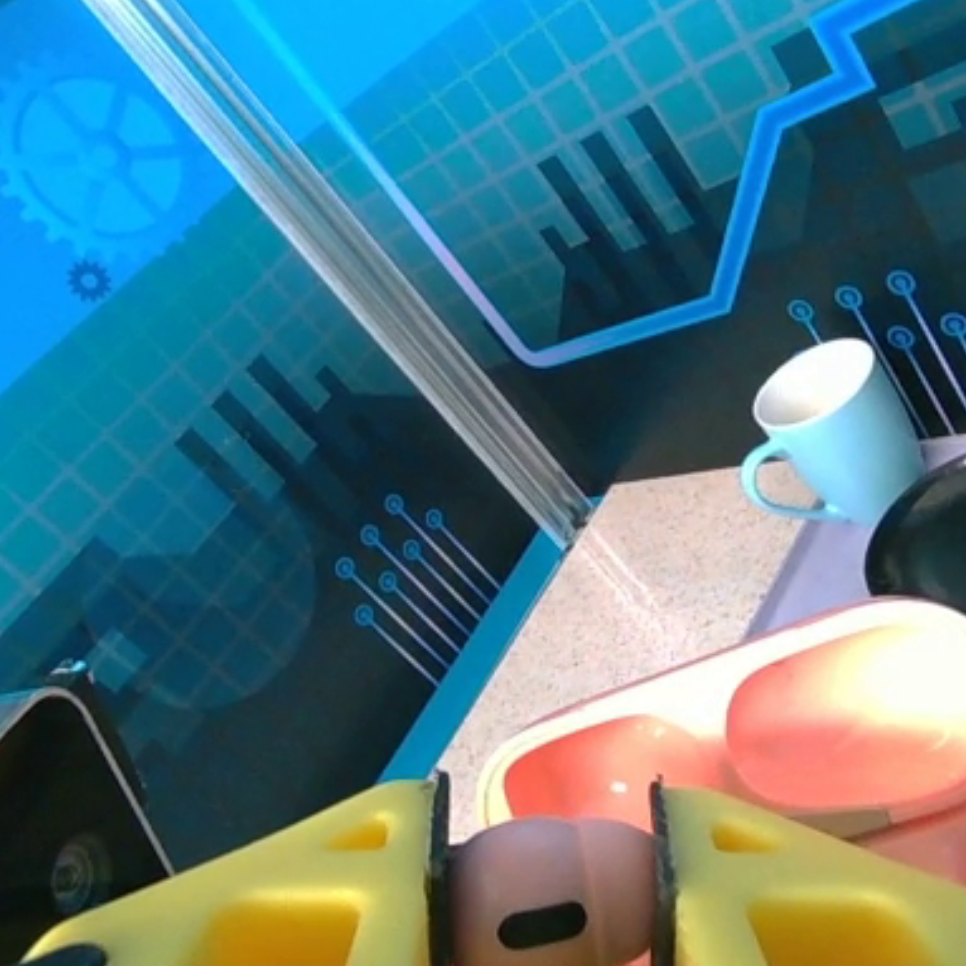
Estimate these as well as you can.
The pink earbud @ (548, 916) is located 0.5 inches from the end effector's fingertips.
